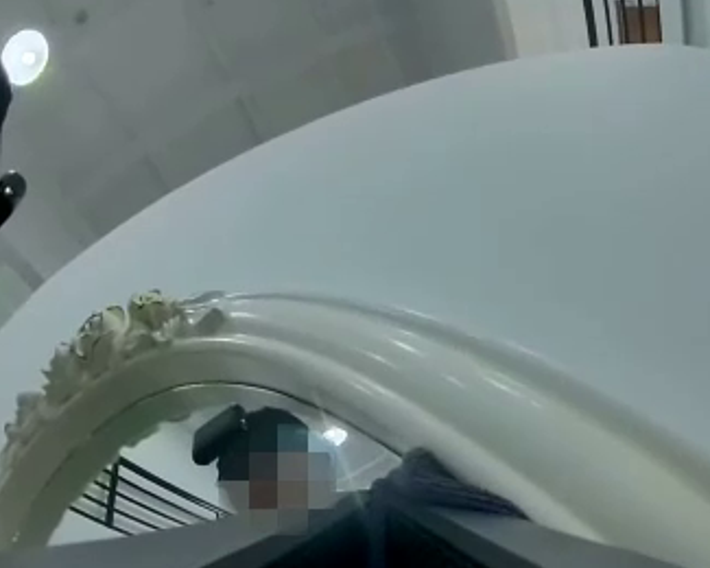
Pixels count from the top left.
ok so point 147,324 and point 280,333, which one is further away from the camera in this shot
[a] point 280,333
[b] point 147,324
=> [b] point 147,324
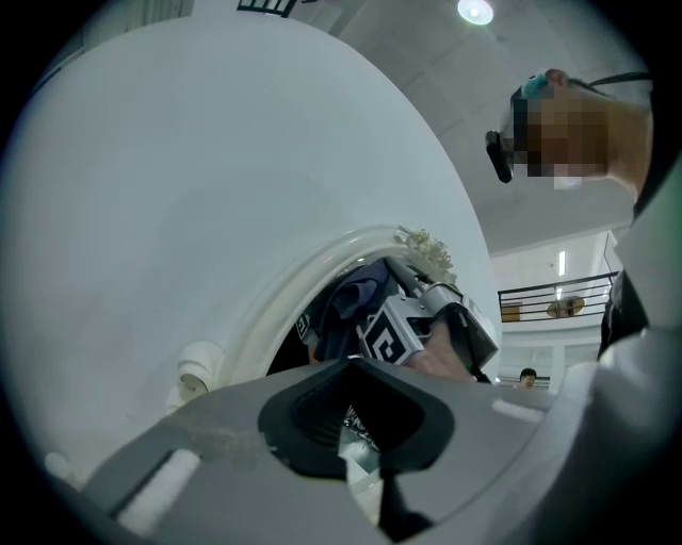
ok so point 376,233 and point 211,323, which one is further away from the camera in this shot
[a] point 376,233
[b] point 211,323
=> [a] point 376,233
